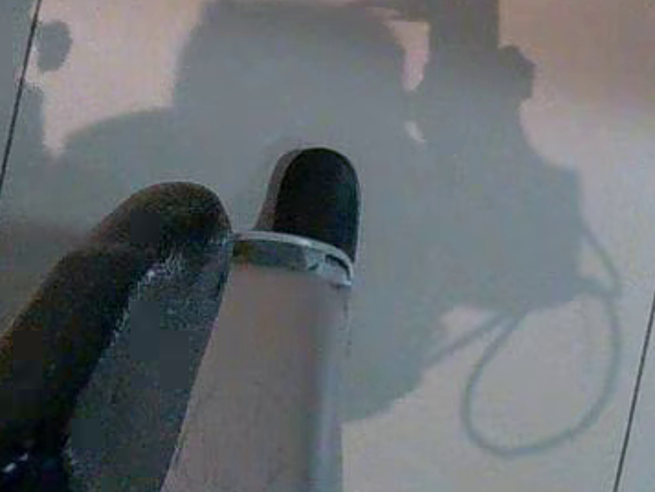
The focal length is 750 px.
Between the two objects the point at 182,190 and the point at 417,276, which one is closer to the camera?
the point at 182,190

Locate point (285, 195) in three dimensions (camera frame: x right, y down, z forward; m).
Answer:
(-0.033, -0.042, 0.615)

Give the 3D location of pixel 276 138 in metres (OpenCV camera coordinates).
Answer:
(-0.042, -0.089, 0.619)

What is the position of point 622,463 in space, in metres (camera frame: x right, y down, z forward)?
(0.265, 0.195, 0.664)

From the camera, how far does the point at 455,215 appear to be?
0.628m

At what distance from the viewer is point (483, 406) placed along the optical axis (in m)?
0.657

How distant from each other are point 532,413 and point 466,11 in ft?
1.161

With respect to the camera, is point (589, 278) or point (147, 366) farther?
point (589, 278)

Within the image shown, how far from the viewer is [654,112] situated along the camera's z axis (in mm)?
612

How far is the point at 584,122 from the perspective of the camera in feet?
2.014

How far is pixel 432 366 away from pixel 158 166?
0.942 feet

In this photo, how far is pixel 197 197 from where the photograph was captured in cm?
10.2

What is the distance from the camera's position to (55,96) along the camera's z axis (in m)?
0.615

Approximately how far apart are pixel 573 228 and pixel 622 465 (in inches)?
8.66

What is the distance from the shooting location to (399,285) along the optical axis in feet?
2.100

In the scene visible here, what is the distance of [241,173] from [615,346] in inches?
14.11

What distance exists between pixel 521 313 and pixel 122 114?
1.235 feet

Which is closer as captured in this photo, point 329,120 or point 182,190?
point 182,190

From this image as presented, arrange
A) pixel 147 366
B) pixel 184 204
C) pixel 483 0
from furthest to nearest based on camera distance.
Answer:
pixel 483 0 > pixel 184 204 > pixel 147 366

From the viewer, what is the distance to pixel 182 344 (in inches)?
3.51

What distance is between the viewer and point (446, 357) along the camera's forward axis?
650 mm

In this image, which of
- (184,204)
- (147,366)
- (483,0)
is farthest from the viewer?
(483,0)

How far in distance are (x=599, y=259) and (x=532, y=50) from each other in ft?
0.624
